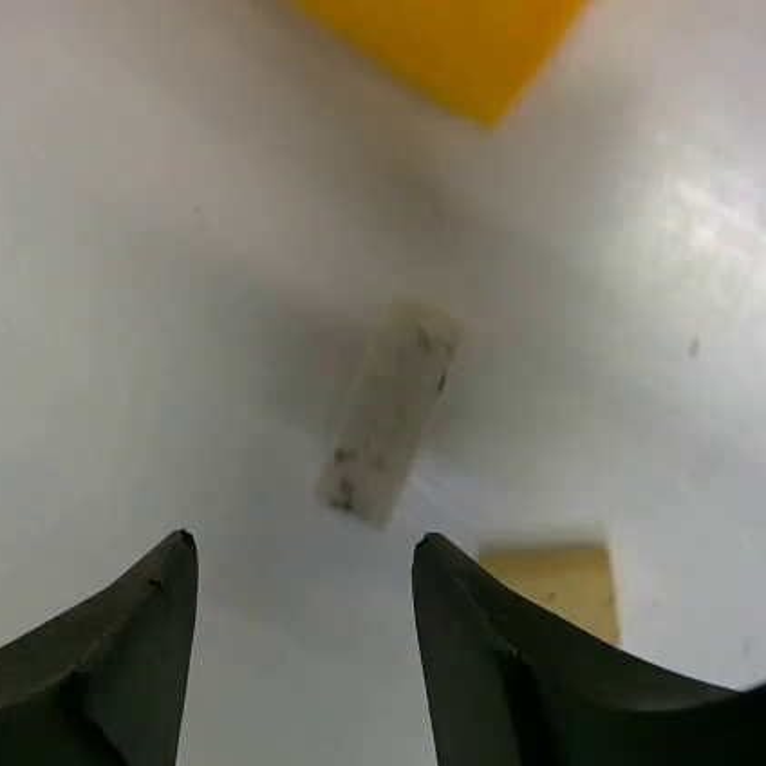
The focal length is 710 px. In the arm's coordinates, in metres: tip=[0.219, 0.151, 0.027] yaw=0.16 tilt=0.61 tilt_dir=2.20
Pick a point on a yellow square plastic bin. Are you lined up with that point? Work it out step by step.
Yellow square plastic bin: at (468, 53)
Where the gripper would land if it went straight down: (346, 489)
Offset right in the image ≈ 0.029 m
Offset up in the image ≈ 0.091 m
Image right, in the arm's axes = (cos(yaw), sin(yaw)) = (cos(0.16), sin(0.16)) = (0.987, 0.159)
Image up, in the arm's axes = (-sin(yaw), cos(yaw)) = (-0.159, 0.987)
Move = offset right · image right + offset up · image up = 0.029 · (0.987, 0.159) + 0.091 · (-0.159, 0.987) = (0.014, 0.094) m
Goal = tip + move = (0.219, 0.151) + (0.014, 0.094) = (0.233, 0.245) m
Distance to move = √(0.014² + 0.094²) = 0.095 m
Lined up (within 0.02 m)? 0.095 ≥ 0.02, so no
